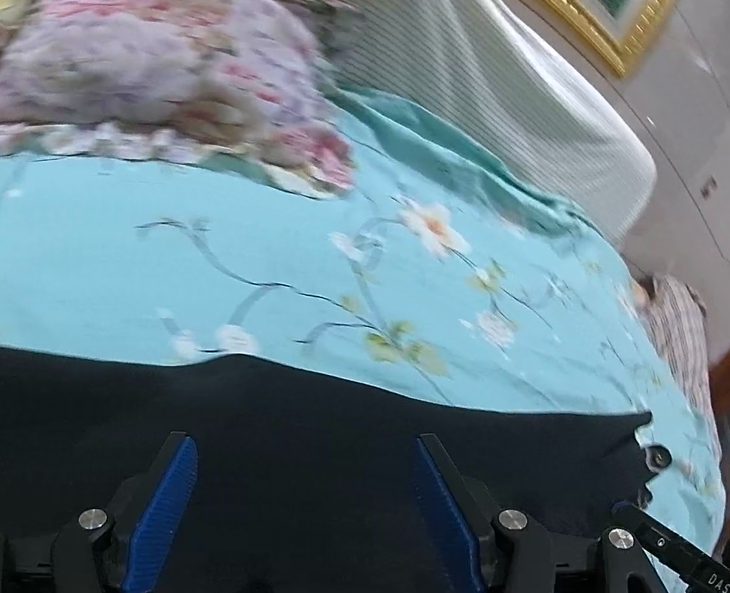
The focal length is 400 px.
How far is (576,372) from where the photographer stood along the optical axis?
1.422 feet

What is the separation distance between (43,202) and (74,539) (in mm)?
281

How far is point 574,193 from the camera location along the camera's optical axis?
0.771 meters

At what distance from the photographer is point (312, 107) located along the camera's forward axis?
42.4 cm

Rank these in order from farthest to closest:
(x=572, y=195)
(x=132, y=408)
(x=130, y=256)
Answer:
(x=572, y=195) → (x=130, y=256) → (x=132, y=408)

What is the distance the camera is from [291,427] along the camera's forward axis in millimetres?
210

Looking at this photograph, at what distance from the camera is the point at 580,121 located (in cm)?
66.8

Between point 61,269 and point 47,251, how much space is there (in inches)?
0.82

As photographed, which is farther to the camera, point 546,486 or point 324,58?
point 324,58

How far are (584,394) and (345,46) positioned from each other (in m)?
0.529

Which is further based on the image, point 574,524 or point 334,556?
point 574,524

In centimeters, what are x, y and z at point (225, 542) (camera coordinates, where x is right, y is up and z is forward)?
(-6.0, -11.1, 14.7)

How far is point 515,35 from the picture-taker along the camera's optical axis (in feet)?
1.741

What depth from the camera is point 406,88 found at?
53.9cm

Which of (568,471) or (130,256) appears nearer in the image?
(130,256)

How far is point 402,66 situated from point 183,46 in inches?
12.37

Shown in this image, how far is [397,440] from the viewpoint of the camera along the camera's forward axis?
0.790 feet

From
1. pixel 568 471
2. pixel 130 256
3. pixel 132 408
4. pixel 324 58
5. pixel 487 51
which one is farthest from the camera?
pixel 487 51

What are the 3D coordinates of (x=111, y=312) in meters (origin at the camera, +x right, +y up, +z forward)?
(-0.153, -0.007, 0.208)

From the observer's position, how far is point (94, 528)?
0.182 feet

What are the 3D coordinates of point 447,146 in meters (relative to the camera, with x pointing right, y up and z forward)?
(0.137, 0.241, 0.603)

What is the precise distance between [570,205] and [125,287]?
80.4cm

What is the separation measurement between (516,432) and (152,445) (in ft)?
0.814
